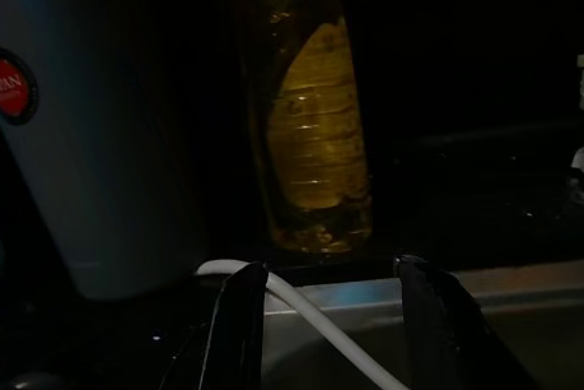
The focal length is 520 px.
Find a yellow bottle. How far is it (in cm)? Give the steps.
Position in the image: (304, 107)
Endpoints: (249, 97), (355, 83)
Apparent size = sqrt((355 - 249)^2 + (97 - 83)^2) = 107 px
Actual size ≈ 7.5 cm
Depth = focal length * actual size / apparent size = 520 * 7.5 / 107 = 36.4 cm
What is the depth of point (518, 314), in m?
0.327
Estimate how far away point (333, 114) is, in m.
0.356
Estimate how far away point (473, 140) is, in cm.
39.6
